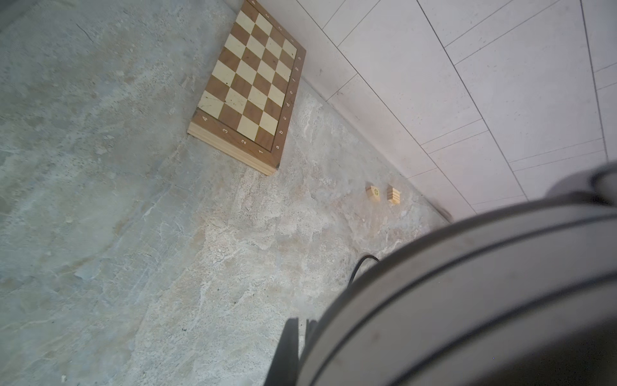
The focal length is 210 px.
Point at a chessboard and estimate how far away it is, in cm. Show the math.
Pixel: (245, 106)
Endpoints: (214, 67), (294, 102)
Apparent span = √((294 − 214)² + (102 − 67)²) = 87 px
Real span ≈ 12.3 cm
Distance from the camera = focal length × real span ÷ apparent span = 210 × 12.3 ÷ 87 = 29.7 cm
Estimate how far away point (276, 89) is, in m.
0.334
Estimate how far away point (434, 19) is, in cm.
32.2
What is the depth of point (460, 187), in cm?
61.8
